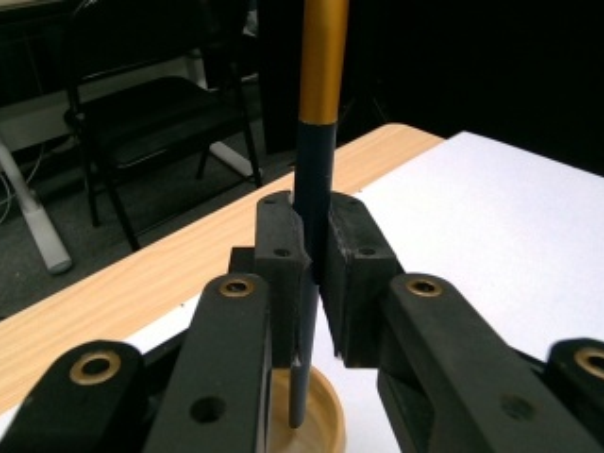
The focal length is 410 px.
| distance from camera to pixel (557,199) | 15.8 inches |
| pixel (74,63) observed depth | 30.9 inches |
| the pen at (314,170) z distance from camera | 3.7 inches |
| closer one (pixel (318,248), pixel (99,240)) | Pixel (318,248) |
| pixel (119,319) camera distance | 12.5 inches |
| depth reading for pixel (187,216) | 55.5 inches |
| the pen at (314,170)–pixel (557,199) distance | 15.4 inches |
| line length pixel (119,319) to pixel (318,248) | 10.6 inches |
